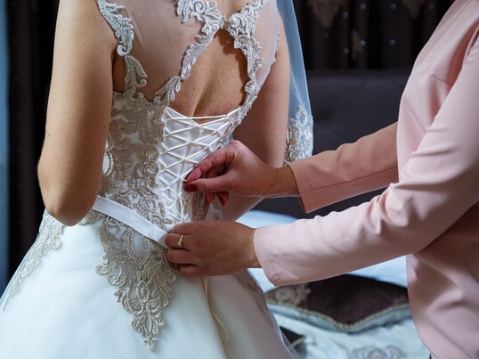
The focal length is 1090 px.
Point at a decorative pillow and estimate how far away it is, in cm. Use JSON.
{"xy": [341, 302], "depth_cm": 257.9}
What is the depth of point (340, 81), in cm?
304.9
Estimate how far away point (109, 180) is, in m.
1.553
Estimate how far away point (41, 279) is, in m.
1.572
